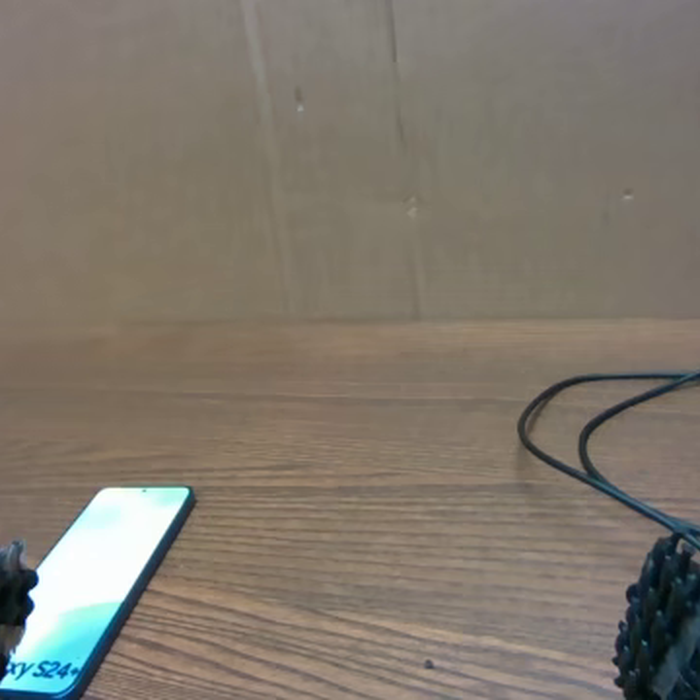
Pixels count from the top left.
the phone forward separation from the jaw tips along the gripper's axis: 22.0 cm.
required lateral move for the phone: Left.
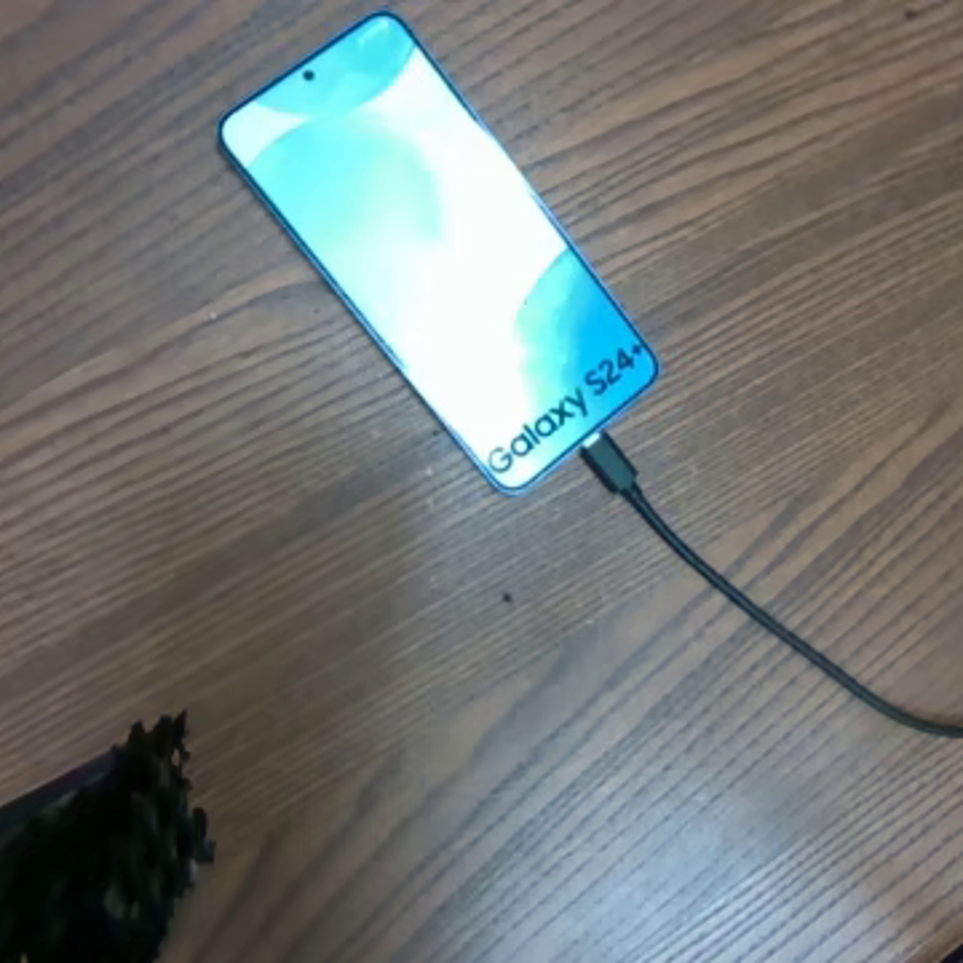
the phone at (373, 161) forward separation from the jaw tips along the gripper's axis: 24.0 cm.
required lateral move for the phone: Left.
